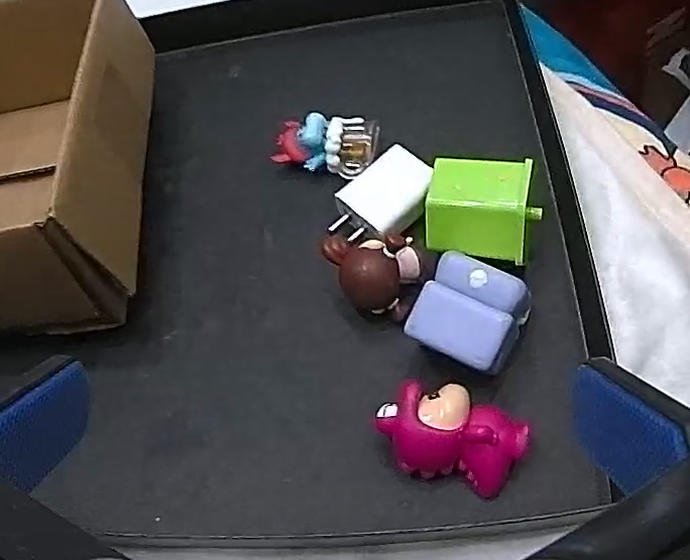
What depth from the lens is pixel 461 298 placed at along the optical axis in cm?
31.7

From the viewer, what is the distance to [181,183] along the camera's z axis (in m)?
0.425

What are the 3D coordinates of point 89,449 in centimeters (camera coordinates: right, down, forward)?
(-12.3, 8.5, 34.8)

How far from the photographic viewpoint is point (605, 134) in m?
0.387

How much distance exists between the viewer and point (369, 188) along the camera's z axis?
38.0 centimetres

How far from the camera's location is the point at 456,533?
29.0 centimetres

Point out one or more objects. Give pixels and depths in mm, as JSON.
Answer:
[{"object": "black tray", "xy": [246, 422], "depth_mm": 345}, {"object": "white charger", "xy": [388, 190], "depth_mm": 377}, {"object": "empty cardboard box", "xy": [3, 170], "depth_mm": 441}, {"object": "green cube", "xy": [479, 210], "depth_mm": 333}, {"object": "lilac toy sofa", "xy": [465, 309], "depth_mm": 315}]

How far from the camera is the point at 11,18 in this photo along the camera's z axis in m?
0.413

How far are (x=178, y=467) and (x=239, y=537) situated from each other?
0.059 m

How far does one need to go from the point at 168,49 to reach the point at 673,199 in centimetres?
33.5

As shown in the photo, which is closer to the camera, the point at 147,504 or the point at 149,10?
the point at 147,504

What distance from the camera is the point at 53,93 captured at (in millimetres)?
462

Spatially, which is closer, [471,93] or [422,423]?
[422,423]

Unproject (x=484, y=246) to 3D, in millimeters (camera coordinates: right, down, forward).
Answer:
(64, -15, 341)

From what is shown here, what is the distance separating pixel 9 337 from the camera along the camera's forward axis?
1.260 ft

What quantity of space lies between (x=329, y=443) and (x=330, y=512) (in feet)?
0.105

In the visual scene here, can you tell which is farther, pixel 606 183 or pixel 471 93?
pixel 471 93

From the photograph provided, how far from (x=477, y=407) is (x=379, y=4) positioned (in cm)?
27.5
